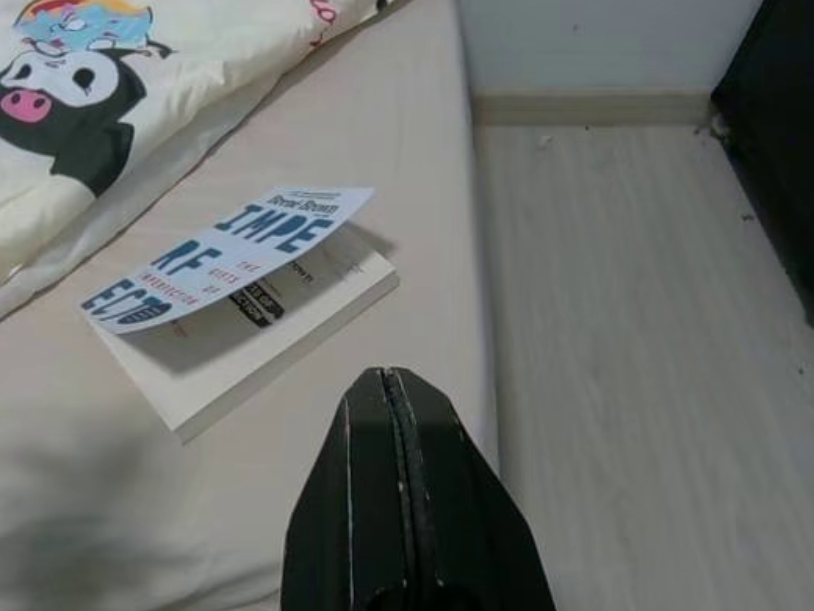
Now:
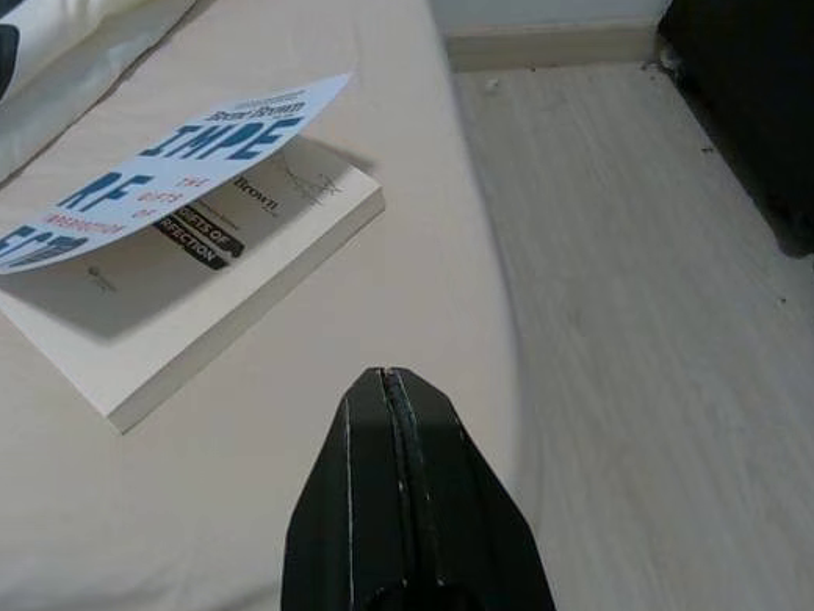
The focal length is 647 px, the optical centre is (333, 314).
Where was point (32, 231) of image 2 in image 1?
[131, 285]
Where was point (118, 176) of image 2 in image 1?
[196, 245]
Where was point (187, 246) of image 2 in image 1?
[242, 307]
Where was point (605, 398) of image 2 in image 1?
[612, 446]
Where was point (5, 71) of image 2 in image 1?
[121, 158]
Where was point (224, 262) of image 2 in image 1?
[268, 322]
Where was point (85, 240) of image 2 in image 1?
[169, 306]
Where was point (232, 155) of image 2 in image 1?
[279, 246]
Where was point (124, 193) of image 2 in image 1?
[199, 264]
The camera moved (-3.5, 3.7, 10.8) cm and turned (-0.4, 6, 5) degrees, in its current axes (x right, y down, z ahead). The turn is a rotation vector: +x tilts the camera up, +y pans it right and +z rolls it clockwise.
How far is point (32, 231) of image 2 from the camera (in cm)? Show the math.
In image 1: (131, 285)
Lens distortion: small
With the camera's turn undone = (131, 285) rotated by (0.4, -6, -5) degrees = (52, 301)
Shift in y = 301 - 231 = 70 px
Pixels from centre = 301 - 314 = -13 px
Depth = (focal length * move down - pixels from centre * move ahead) / shift = (647 * 3.7 - (-13) * 10.8) / 70 = (2393.9 - (-140.4)) / 70 = 2534.3 / 70 = 36.2 cm
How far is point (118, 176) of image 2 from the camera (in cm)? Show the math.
In image 1: (196, 245)
Lens distortion: small
With the camera's turn undone = (196, 245) rotated by (0.4, -6, -5) degrees = (117, 254)
Shift in y = 254 - 176 = 78 px
Pixels from centre = 254 - 314 = -60 px
Depth = (focal length * move down - pixels from centre * move ahead) / shift = (647 * 3.7 - (-60) * 10.8) / 78 = (2393.9 - (-648)) / 78 = 3041.9 / 78 = 39.0 cm
